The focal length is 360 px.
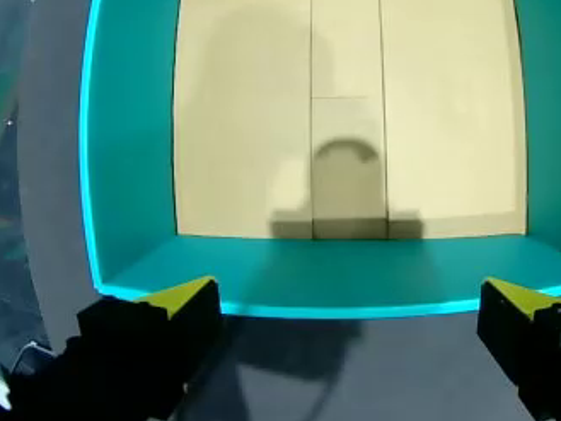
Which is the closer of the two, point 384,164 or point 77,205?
point 384,164

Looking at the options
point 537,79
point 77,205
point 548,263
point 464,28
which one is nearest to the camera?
point 548,263

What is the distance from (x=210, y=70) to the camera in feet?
1.11

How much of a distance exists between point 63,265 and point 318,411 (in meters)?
0.37

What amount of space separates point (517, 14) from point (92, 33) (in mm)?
388

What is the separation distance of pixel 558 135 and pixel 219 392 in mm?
459

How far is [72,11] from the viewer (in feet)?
1.21

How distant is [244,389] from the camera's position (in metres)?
0.40

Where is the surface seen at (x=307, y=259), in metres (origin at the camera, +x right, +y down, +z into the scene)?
(0.021, 0.040, 0.294)

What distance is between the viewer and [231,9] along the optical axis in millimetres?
324

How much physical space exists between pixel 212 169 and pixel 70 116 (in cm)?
21.3

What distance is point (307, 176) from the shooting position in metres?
0.34

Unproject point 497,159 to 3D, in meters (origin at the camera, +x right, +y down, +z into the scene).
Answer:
(0.205, -0.045, 0.298)

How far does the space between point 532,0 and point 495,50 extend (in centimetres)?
6.5

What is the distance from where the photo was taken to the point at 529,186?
0.953ft

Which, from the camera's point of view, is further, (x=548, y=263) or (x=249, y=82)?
(x=249, y=82)

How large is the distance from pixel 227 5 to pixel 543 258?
376 mm

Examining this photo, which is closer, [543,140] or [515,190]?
[543,140]

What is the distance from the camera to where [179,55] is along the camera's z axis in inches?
13.50

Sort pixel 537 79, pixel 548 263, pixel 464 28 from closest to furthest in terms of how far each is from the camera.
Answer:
1. pixel 548 263
2. pixel 537 79
3. pixel 464 28

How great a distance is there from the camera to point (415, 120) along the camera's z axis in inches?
12.12

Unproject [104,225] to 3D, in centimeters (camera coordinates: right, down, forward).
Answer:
(-13.5, 1.6, 25.3)

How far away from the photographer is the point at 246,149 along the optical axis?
0.34 m
